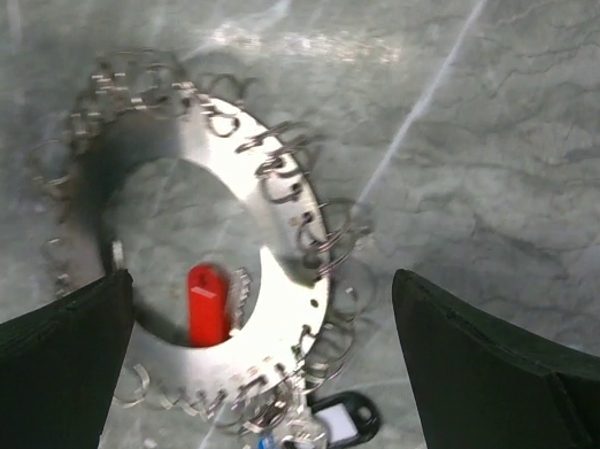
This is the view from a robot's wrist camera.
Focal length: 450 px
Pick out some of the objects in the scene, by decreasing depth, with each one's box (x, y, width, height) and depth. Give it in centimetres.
- metal ring with hooks: [63, 62, 267, 357]; 22.2 cm
- red key tag: [187, 264, 44, 84]; 20.1 cm

